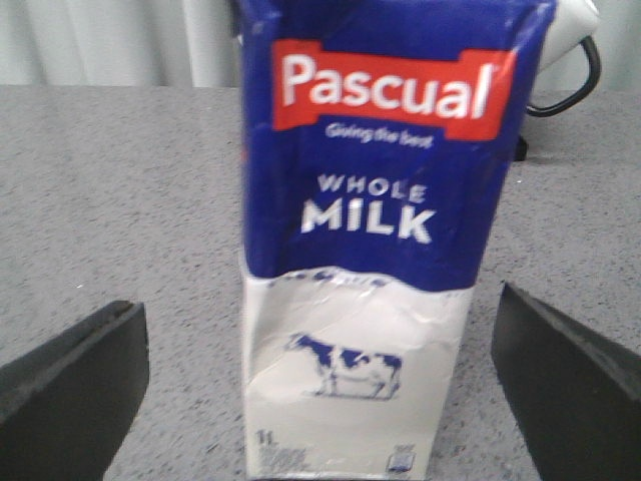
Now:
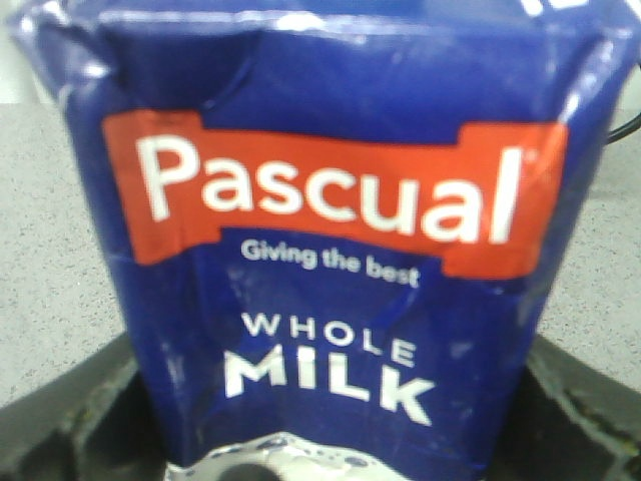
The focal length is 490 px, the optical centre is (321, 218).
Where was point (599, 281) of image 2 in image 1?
[548, 225]
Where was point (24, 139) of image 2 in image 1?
[37, 114]
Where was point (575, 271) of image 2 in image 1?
[529, 218]
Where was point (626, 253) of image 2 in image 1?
[573, 204]
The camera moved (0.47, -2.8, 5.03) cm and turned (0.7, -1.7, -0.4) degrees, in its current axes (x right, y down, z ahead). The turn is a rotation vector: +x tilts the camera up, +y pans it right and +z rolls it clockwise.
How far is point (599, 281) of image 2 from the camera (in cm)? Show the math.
Match in image 1: (548, 225)
Lens distortion: small
Without the rotation = (548, 225) rotated by (-0.7, 1.7, 0.4) degrees = (566, 233)
Disparity in y = 233 - 281 = -48 px
Pixels from centre = 233 - 218 = 15 px
Depth = (focal length · move down - pixels from centre · move ahead) / disparity = (490 · (-2.8) - 15 · 5.03) / (-48) = (-1372 - 75.45) / (-48) = -1447.45 / (-48) = 30.2 cm
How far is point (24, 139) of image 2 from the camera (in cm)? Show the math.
Match in image 1: (37, 114)
Lens distortion: small
Without the rotation = (37, 114) rotated by (-0.7, 1.7, 0.4) degrees = (57, 120)
Disparity in x = 57 - 24 = 33 px
Pixels from centre = 57 - 321 = -264 px
Depth = (focal length · move right - pixels from centre · move ahead) / disparity = (490 · 0.47 - (-264) · 5.03) / 33 = (230.3 - (-1327.92)) / 33 = 1558.22 / 33 = 47.2 cm
